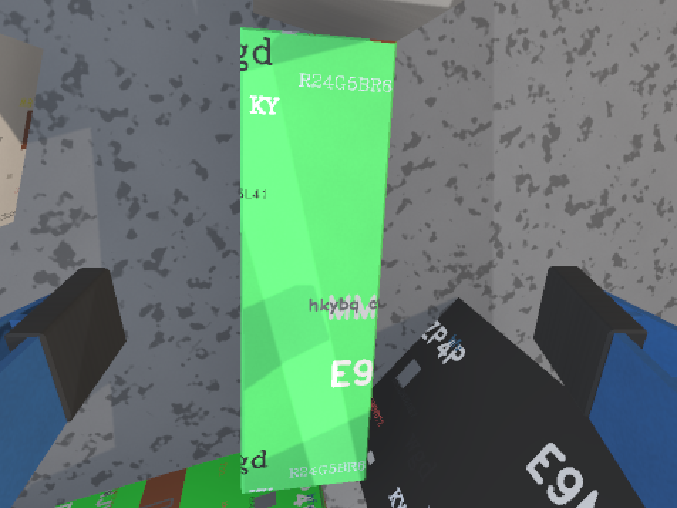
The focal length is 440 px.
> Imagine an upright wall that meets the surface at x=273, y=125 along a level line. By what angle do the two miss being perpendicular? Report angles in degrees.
0
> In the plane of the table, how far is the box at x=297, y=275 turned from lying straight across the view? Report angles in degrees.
87
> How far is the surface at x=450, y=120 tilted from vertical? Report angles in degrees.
90
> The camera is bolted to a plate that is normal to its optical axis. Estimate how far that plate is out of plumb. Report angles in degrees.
71
